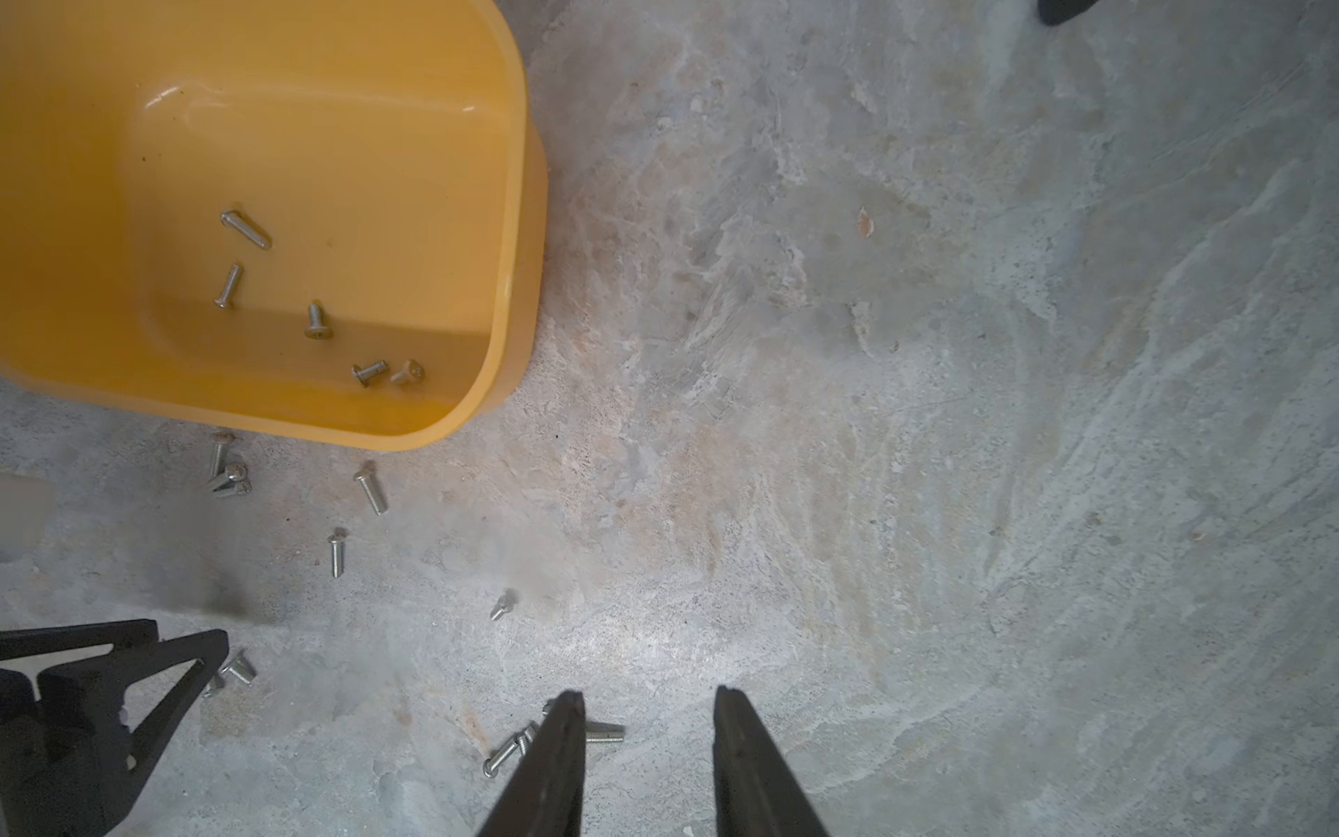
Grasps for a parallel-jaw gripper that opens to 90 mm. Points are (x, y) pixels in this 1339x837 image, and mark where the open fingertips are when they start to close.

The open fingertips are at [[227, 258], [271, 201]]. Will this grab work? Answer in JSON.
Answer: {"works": true}

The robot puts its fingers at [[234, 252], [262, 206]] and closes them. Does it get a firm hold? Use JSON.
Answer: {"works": true}

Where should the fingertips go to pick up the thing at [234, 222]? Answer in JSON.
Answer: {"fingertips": [[235, 255], [265, 206]]}

